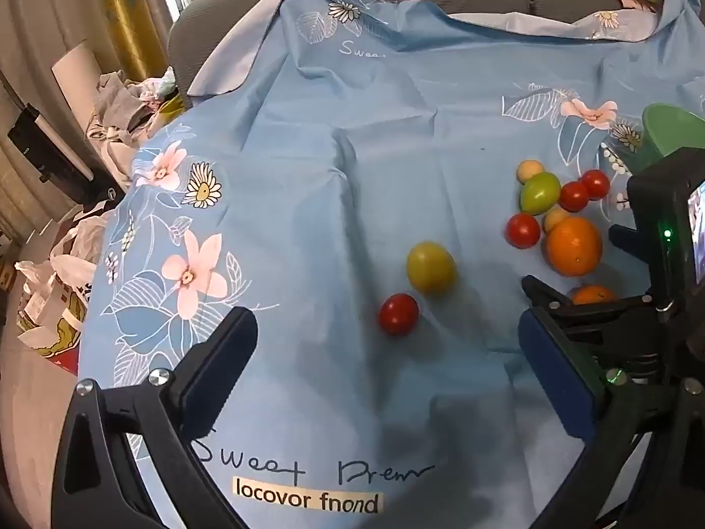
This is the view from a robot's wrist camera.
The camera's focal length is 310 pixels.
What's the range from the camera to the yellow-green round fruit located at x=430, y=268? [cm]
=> 21.1 centimeters
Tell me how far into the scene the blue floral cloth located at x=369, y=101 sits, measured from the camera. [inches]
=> 13.8 inches
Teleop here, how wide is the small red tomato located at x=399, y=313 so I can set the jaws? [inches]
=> 1.0 inches
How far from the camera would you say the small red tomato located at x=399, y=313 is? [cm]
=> 20.0 centimeters
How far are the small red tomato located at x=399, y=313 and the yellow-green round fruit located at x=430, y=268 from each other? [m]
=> 0.038 meters
